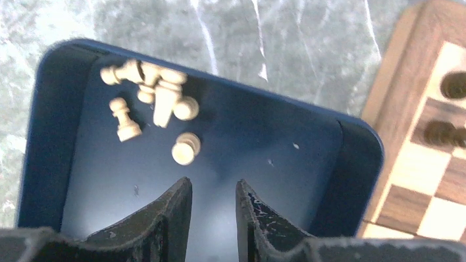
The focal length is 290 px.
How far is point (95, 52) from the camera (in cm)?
18.1
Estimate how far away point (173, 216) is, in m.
0.096
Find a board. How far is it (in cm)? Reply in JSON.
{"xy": [438, 199], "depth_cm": 18.9}
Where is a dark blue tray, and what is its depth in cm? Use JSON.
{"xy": [304, 150], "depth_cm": 20.4}
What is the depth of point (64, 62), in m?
0.149
